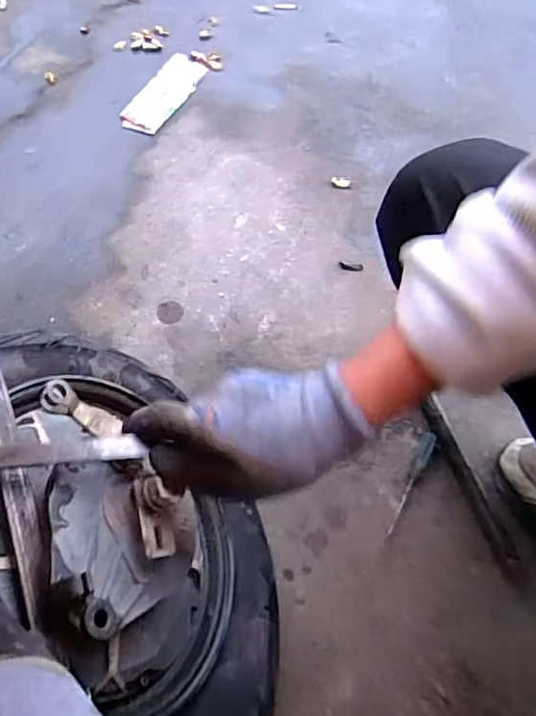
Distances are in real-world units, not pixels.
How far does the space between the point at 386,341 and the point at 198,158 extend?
0.532 metres

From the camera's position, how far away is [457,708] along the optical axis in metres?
0.596

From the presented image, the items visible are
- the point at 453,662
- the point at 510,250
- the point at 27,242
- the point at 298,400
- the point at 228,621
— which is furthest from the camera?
the point at 27,242

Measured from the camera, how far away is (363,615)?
61.2 cm

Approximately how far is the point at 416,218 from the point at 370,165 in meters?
0.377

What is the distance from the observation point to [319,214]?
2.659 ft

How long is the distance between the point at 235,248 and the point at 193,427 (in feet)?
1.391

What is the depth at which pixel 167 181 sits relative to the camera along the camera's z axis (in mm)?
783

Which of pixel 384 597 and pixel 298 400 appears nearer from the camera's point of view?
pixel 298 400

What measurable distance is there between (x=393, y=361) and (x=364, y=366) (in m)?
0.018

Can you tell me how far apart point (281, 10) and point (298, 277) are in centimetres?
56.0

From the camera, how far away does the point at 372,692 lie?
0.584m

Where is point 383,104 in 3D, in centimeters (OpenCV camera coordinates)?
(17.4, -41.1, 90.3)

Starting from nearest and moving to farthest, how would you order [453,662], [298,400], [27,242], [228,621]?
[298,400] → [228,621] → [453,662] → [27,242]

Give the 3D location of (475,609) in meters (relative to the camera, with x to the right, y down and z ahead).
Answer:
(0.183, 0.229, 0.639)

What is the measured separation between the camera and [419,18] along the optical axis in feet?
3.304

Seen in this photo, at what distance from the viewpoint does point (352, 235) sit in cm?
80.5

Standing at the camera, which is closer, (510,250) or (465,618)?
(510,250)

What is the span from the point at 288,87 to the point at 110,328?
20.11 inches

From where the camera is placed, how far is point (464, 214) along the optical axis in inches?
14.95

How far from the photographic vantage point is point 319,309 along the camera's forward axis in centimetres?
74.4

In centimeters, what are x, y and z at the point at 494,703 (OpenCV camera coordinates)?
(18.2, 29.1, 59.9)

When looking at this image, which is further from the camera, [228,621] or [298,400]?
[228,621]
